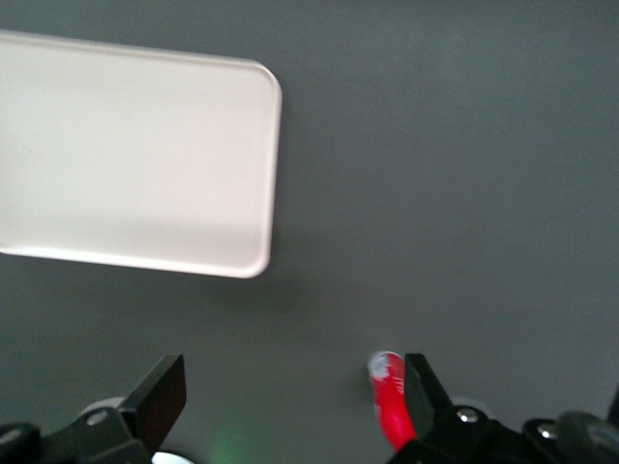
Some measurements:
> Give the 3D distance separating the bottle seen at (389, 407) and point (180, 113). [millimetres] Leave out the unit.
443
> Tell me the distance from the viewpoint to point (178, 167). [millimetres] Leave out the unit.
456
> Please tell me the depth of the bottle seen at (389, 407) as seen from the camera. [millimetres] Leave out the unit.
467
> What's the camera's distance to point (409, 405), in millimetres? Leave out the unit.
126
